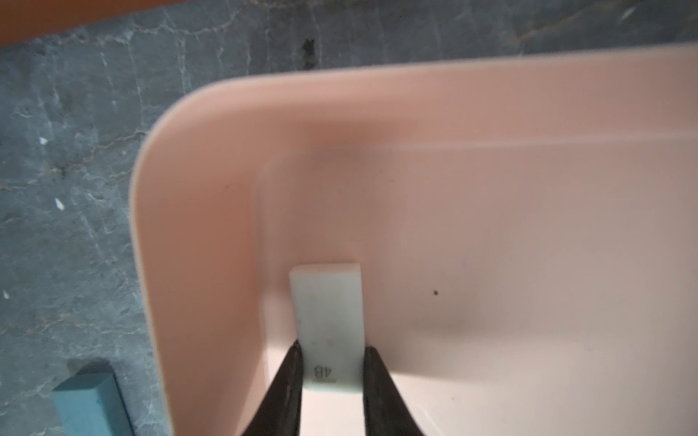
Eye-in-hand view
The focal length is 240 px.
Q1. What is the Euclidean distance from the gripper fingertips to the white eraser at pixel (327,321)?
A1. 22 millimeters.

